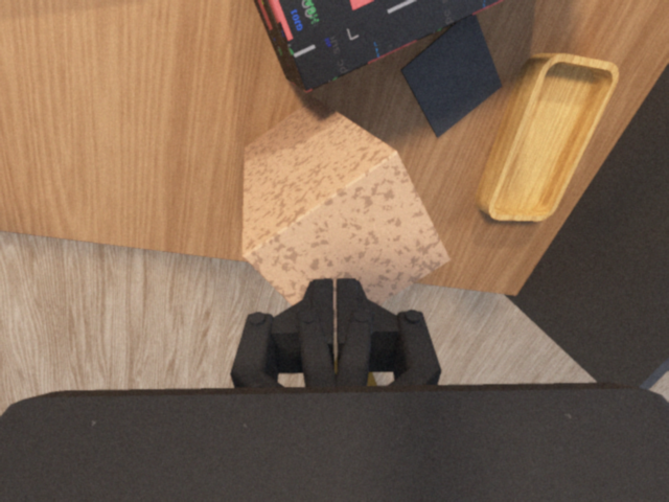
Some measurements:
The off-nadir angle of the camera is 33°.
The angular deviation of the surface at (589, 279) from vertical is 0°.
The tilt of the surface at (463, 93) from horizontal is 0°.
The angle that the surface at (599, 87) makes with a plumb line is 0°.
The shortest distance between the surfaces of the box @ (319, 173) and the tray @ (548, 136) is 6in.
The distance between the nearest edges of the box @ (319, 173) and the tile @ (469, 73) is 3in.
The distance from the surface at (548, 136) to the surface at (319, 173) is 12in.
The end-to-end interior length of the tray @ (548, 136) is 6in.
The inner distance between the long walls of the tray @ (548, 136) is 3in.
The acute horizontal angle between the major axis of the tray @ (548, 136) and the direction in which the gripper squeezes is 82°.
